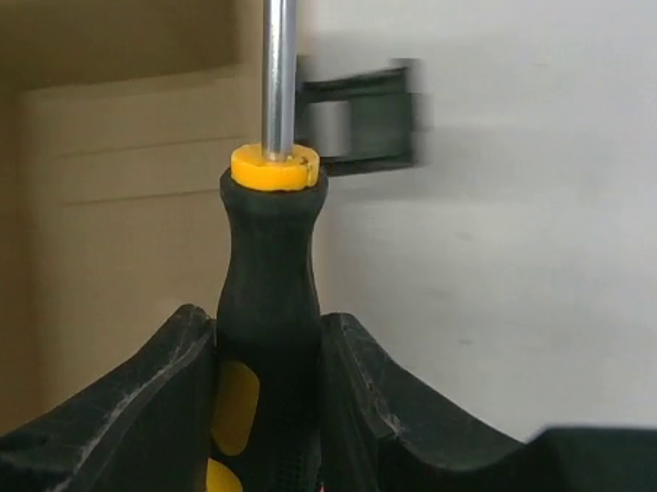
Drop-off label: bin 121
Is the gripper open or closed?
closed on an object
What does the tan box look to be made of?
cardboard
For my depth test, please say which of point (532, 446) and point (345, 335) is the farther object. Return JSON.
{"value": "point (345, 335)"}
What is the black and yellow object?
a screwdriver
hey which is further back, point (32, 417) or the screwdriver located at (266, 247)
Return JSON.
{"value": "point (32, 417)"}
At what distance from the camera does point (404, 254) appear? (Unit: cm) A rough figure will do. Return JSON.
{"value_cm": 45}
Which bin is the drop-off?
bin 121
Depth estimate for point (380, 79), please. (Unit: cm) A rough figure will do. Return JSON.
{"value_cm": 31}
